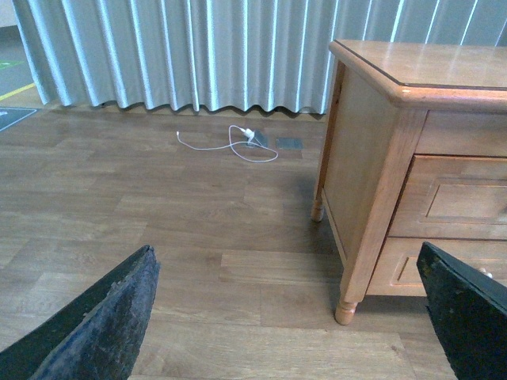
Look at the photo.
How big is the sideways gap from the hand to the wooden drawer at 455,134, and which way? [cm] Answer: 26 centimeters right.
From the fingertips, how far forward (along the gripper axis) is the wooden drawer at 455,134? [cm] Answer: 32 centimeters.
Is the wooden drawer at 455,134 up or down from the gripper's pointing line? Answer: Down.
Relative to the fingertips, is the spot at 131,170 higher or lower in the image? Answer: Higher.
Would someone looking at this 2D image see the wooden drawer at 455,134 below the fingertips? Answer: No.
